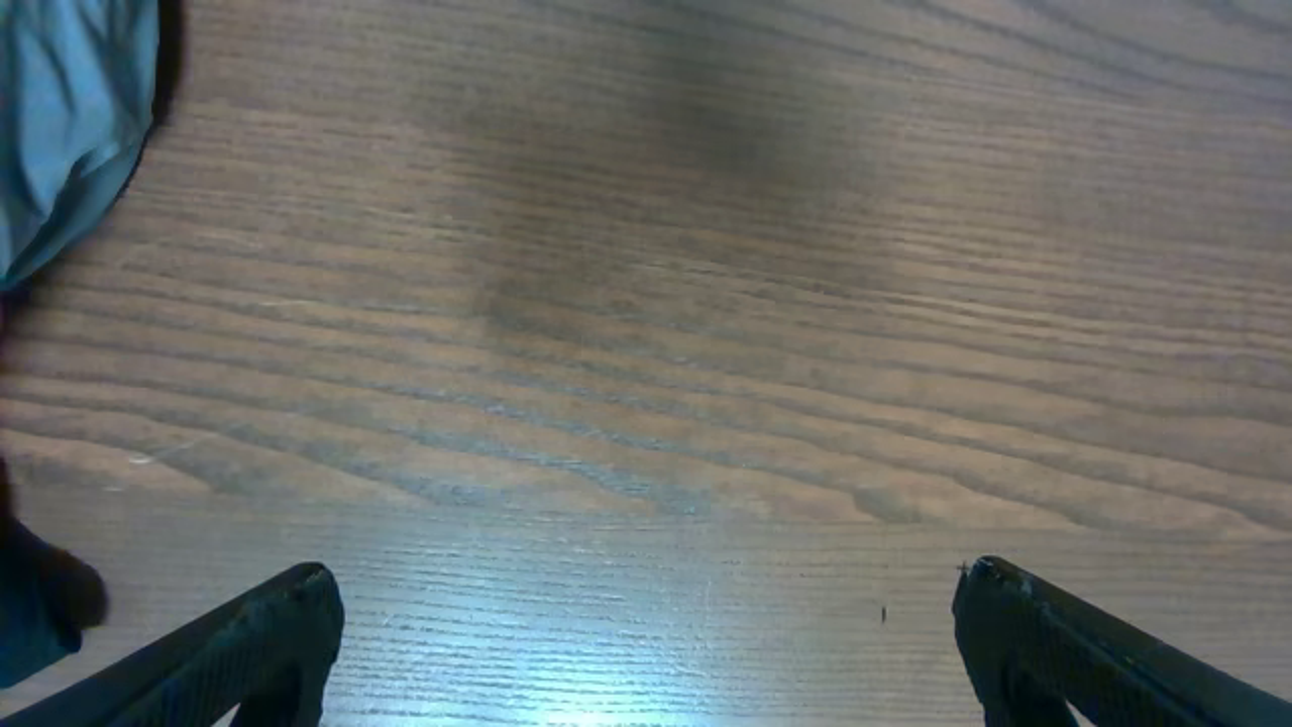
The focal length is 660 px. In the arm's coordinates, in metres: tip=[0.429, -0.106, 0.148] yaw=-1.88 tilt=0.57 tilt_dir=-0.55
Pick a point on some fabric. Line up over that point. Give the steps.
Fabric: at (77, 43)
Spot straight below the gripper: (587, 490)
Gap right in the image: about -0.162 m
Gap up in the image: about 0.141 m
Image right, in the arm's axes = (cos(yaw), sin(yaw)) = (cos(-1.88), sin(-1.88)) = (-0.304, -0.953)
Image up, in the arm's axes = (-sin(yaw), cos(yaw)) = (0.953, -0.304)
Move = gap right * image right + gap up * image up = -0.162 * (-0.304, -0.953) + 0.141 * (0.953, -0.304) = (0.184, 0.112) m
Goal = tip + move = (0.429, -0.106) + (0.184, 0.112) = (0.613, 0.006) m
Length of the move = sqrt(0.184^2 + 0.112^2) = 0.215 m
Lined up to begin with (within 0.02 m)? 0.215 >= 0.02, so no
